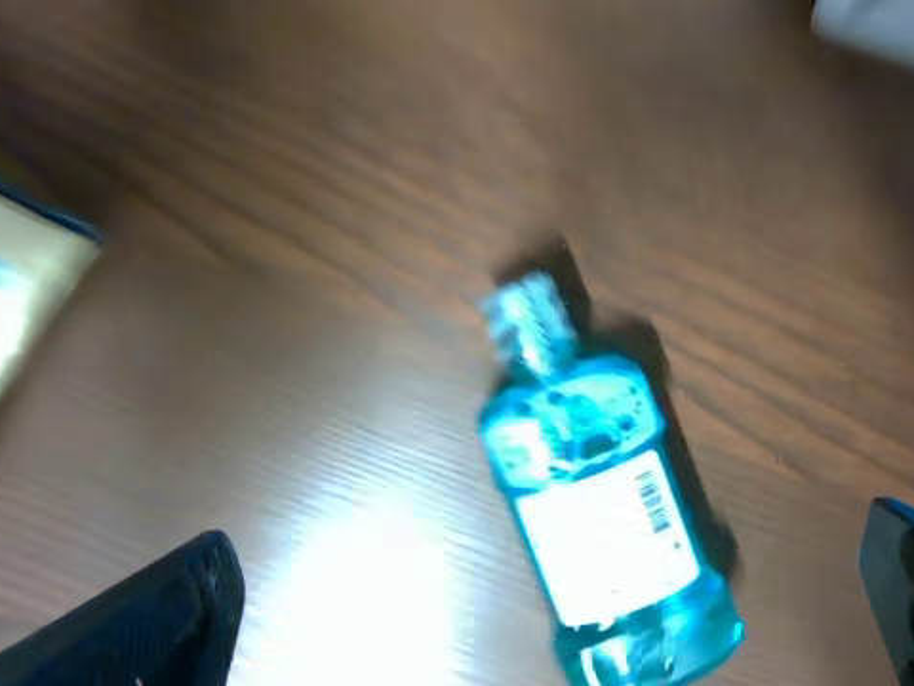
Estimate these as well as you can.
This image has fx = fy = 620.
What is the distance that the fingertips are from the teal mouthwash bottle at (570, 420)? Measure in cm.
14.2
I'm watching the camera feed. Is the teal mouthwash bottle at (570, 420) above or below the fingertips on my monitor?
above
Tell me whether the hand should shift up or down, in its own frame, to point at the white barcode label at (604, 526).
down
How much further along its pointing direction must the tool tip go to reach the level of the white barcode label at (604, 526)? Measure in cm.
11.4
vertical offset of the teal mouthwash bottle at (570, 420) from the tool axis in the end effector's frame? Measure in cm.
5.4 down
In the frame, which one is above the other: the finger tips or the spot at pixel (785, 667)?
the finger tips
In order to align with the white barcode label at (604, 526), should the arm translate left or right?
right
